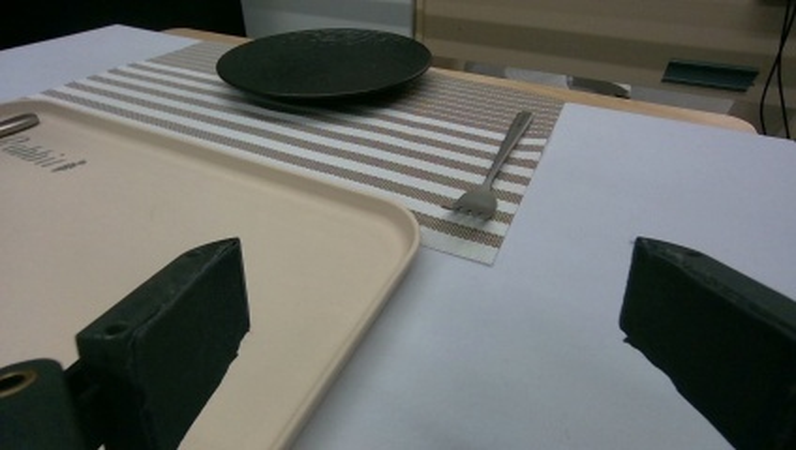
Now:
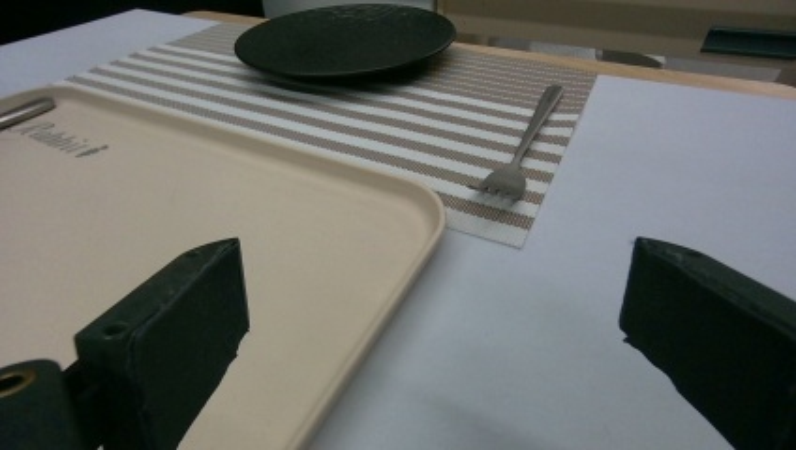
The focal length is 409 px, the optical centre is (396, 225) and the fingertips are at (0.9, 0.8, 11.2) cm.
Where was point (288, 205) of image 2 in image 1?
[266, 222]
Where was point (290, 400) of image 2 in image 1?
[268, 411]
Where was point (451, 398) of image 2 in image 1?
[424, 408]
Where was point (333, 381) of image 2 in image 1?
[311, 391]
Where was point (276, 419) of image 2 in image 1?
[255, 430]
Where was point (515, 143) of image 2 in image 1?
[487, 166]
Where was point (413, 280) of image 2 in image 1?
[389, 294]
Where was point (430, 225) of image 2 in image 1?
[406, 243]
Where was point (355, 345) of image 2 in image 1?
[333, 357]
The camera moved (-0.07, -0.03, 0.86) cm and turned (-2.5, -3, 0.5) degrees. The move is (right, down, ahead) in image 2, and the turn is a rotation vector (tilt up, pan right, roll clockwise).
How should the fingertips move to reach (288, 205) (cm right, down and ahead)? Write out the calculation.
In image 1: (266, 222)
Lens distortion: small
With the camera's turn undone = (266, 222) rotated by (2.5, 3, -0.5) degrees = (289, 205)
Shift in x = 289 - 288 = 1 px, too small to triangulate
Estimated depth ≈ 22.5 cm
Right of the camera = (x - centre x) · depth / focal length = (288 - 396) · 22.5 / 409 = -5.9 cm
Down from the camera = (y - centre y) · depth / focal length = (205 - 225) · 22.5 / 409 = -1.1 cm
Offset = (right, down, depth) - fingertips = (-5.9, -1.1, 22.5) - (0.9, 0.8, 11.2) = (-6.8, -1.9, 11.3) cm
Between the fingers? no
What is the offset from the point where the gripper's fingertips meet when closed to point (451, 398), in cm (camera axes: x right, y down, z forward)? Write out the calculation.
In image 1: (424, 408)
Lens distortion: small
With the camera's turn undone = (424, 408) rotated by (2.5, 3, -0.5) degrees = (446, 387)
Shift in y = 387 - 398 = -11 px
Pixels from centre = 387 - 225 = 162 px
Depth = (focal length · move down - pixels from centre · move ahead) / shift = (409 · (-0.03) - 162 · 0.86) / (-11) = (-12.27 - 139.32) / (-11) = -151.59 / (-11) = 13.8 cm
Right of the camera = (x - centre x) · depth / focal length = (451 - 396) · 13.8 / 409 = 1.9 cm
Down from the camera = (y - centre y) · depth / focal length = (398 - 225) · 13.8 / 409 = 5.8 cm
Offset = (right, down, depth) - fingertips = (1.9, 5.8, 13.8) - (0.9, 0.8, 11.2) = (1.0, 5.0, 2.6) cm
Between the fingers? no
